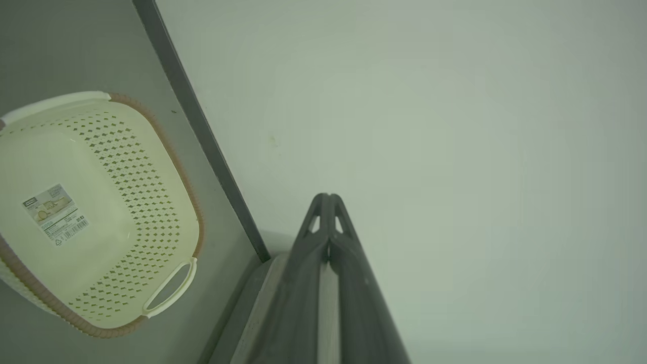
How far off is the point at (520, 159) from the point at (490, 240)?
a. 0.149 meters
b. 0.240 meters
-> b
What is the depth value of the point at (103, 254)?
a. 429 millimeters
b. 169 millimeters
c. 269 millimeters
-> a
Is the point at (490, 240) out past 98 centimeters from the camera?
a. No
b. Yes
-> a
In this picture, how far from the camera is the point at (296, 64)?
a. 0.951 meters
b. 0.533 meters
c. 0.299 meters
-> b
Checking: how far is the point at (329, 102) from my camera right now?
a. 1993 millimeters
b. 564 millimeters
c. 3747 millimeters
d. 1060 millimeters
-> b
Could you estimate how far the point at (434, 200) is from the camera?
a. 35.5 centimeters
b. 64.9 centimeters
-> b
